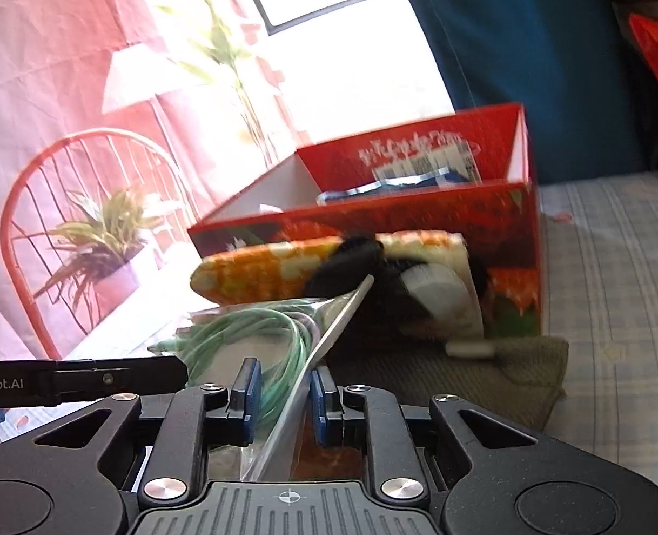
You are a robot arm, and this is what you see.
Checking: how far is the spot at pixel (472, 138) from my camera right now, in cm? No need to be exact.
42
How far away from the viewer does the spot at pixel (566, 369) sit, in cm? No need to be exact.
24
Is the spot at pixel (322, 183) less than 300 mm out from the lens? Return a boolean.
false
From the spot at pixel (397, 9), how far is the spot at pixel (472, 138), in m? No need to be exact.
1.77
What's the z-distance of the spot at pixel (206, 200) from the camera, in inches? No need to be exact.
33
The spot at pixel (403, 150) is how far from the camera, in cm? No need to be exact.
46
